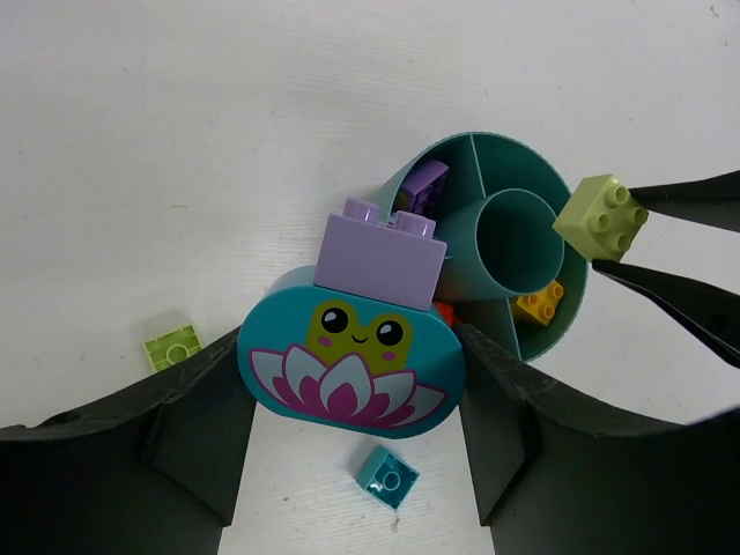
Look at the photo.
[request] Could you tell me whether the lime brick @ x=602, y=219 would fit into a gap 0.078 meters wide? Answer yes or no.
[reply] Yes.
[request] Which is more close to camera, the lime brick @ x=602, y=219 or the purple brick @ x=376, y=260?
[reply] The purple brick.
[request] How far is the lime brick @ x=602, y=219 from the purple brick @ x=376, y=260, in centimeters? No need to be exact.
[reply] 15 centimeters.
